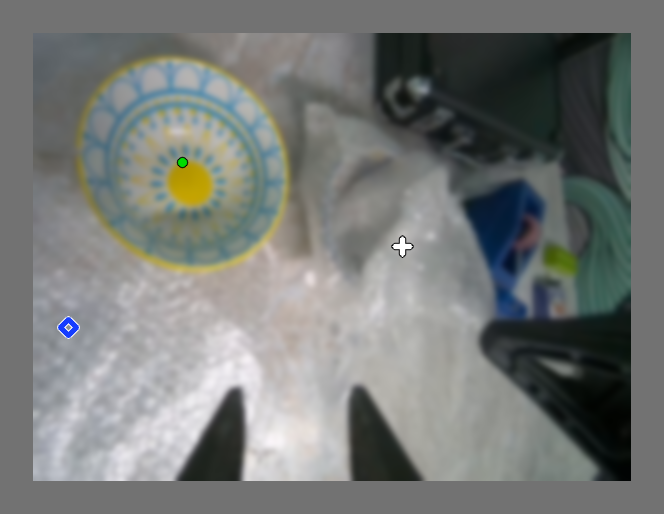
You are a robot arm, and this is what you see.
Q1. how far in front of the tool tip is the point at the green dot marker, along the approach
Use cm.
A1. 15.3 centimeters more.

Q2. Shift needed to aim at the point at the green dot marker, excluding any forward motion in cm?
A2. Approximately 8.6 centimeters left and 3.4 centimeters up.

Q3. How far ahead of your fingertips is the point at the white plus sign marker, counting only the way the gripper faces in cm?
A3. I'd say 12.7 centimeters.

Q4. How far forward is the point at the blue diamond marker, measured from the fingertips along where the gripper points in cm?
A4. 7.7 centimeters in the pointing direction.

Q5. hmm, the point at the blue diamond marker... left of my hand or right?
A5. Left, as far as I can tell.

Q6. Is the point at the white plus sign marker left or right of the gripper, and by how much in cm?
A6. Close to 8.0 centimeters right.

